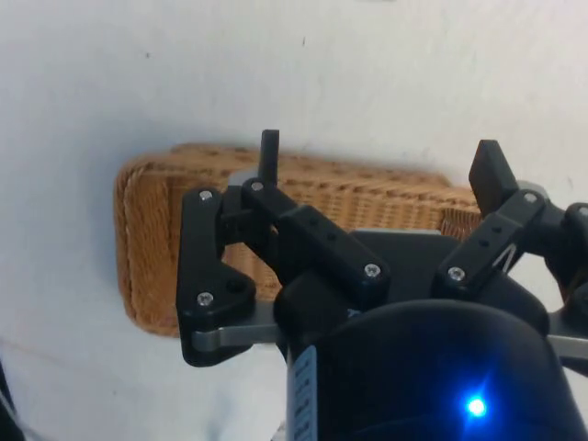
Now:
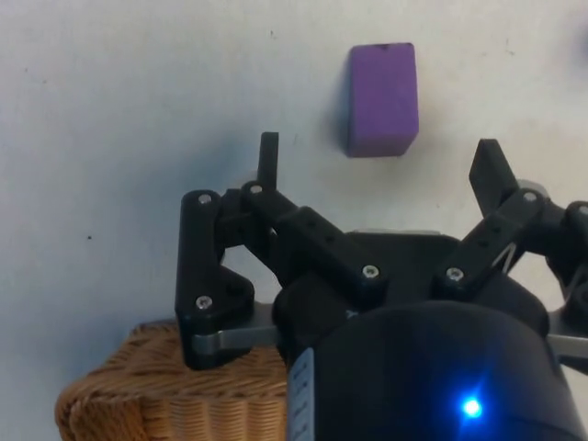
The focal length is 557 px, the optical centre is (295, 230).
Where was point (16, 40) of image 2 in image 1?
out of view
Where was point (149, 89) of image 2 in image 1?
out of view
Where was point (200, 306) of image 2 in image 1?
moved
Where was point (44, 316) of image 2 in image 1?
[101, 131]
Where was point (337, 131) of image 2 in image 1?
out of view
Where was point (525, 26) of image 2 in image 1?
out of view
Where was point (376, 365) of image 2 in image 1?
on the gripper
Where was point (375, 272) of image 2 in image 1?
moved
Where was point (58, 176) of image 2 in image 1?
out of view
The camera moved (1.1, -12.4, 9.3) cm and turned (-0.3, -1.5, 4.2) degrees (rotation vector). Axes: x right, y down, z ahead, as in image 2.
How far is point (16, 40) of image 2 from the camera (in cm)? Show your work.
Match in image 1: out of view, so can't triangulate
Depth ≈ 25.1 cm
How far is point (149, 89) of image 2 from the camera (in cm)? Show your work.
Match in image 1: out of view, so can't triangulate
Depth ≈ 26.5 cm
